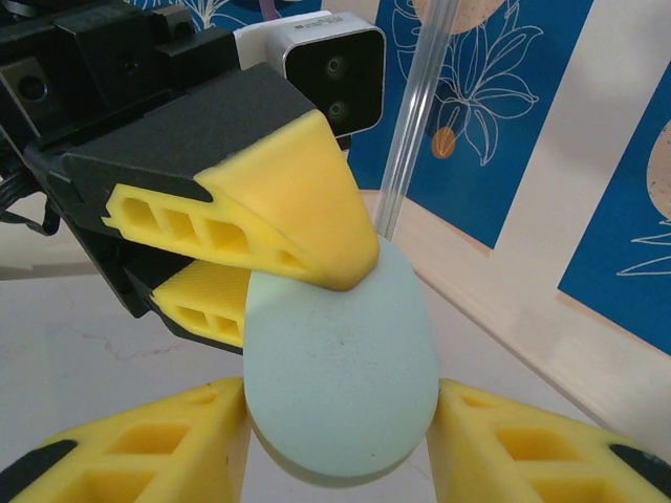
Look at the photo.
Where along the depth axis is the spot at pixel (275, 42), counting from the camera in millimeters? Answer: About 148 millimetres
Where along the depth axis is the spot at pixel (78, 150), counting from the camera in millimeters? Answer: About 90 millimetres
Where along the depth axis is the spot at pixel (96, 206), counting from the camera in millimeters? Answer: About 101 millimetres
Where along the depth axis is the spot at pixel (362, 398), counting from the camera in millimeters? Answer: About 77 millimetres
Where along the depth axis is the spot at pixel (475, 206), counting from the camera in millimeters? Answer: About 729 millimetres
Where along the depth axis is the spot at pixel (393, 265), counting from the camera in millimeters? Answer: About 95 millimetres
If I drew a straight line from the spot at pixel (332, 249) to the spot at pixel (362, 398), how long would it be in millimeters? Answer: About 29 millimetres
